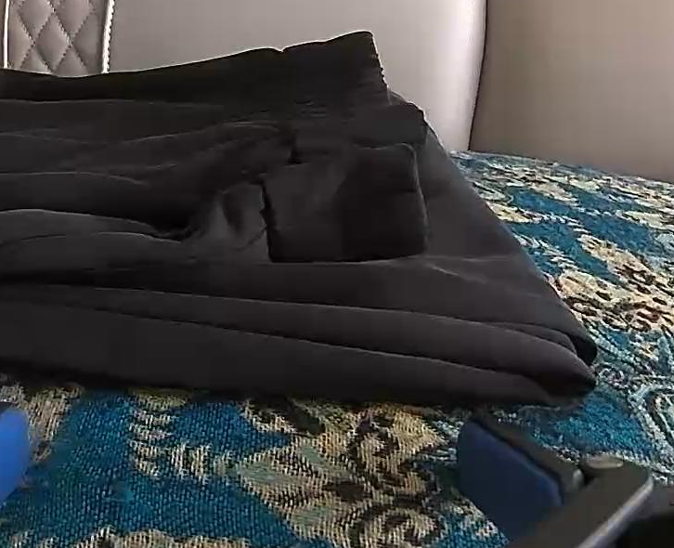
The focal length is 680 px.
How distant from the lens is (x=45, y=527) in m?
0.13

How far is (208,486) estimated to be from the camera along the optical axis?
146 mm

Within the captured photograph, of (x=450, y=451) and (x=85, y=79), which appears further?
(x=85, y=79)

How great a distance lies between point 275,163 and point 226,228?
0.100 feet

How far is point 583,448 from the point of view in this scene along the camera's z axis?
169mm

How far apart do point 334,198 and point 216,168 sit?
3.9cm

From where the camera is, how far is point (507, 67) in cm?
53.3

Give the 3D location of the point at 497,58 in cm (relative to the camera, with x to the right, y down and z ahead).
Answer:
(13.3, -17.2, 53.4)

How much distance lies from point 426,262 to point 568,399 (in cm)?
5.8

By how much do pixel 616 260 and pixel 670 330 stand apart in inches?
2.27

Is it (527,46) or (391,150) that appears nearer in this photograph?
(391,150)

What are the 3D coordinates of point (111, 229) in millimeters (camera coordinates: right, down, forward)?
(-61, -12, 182)

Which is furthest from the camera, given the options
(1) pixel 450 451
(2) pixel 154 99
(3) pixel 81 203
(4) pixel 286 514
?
(2) pixel 154 99

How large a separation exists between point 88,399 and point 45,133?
15.4 centimetres

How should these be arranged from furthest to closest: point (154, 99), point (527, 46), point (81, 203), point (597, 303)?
1. point (527, 46)
2. point (154, 99)
3. point (597, 303)
4. point (81, 203)

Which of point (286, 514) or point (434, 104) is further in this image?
point (434, 104)

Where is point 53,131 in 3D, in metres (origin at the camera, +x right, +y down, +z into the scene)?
(-0.121, -0.062, 0.277)

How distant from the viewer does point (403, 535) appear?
14.2cm

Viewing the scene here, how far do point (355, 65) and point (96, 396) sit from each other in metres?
0.19

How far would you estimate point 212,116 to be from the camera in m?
0.29

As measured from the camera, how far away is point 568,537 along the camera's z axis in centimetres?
7.4

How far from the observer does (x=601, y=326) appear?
22.8 centimetres

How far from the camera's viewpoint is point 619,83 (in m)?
0.53
